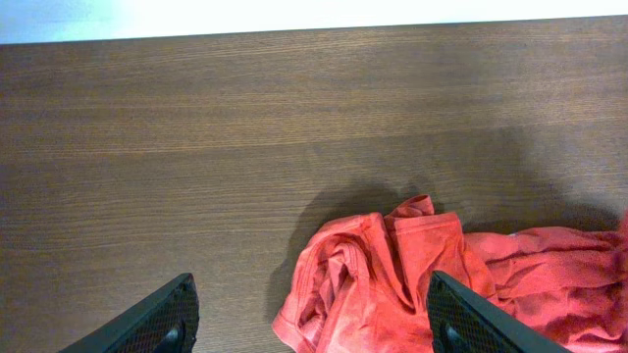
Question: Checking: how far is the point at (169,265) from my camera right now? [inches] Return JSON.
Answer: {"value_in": 14.4}

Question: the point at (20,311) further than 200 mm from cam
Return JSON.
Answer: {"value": true}

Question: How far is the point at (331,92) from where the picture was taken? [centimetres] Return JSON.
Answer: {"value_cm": 39.9}

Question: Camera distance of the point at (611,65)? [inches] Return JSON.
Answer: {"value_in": 16.9}

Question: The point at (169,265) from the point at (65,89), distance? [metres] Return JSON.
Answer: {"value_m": 0.247}

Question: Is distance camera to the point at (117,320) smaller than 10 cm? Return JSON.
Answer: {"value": true}

